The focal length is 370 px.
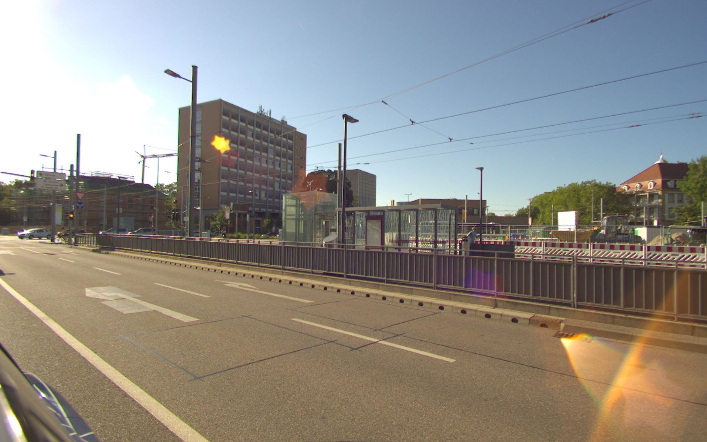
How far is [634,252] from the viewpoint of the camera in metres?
17.5

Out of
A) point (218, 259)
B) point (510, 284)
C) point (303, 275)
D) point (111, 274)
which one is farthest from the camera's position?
point (218, 259)

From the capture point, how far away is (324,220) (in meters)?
28.8

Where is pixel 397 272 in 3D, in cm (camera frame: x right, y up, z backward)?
(126, -129, -933)

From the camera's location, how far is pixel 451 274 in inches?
329

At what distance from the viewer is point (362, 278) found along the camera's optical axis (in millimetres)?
9993

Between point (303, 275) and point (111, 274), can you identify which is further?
point (111, 274)

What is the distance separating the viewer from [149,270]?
15.1 meters

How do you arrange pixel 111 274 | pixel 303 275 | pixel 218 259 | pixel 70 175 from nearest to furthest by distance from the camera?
pixel 303 275 → pixel 111 274 → pixel 218 259 → pixel 70 175

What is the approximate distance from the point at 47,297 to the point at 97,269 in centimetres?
747

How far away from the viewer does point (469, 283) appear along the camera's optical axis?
26.5 ft

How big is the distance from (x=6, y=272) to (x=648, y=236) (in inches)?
2332

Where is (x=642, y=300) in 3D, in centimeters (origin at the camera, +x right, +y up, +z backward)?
(491, -131, -614)

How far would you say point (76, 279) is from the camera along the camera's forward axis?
37.6ft

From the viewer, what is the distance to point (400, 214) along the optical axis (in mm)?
21977

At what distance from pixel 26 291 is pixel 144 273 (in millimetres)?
5109

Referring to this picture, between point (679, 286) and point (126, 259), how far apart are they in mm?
22965

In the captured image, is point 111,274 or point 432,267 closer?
point 432,267

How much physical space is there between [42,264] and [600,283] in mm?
20657

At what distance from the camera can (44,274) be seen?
41.6 feet

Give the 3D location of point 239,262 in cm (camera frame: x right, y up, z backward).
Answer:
(-419, -162, -1416)

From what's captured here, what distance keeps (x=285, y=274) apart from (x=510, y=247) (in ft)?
47.7

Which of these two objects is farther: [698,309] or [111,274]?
[111,274]
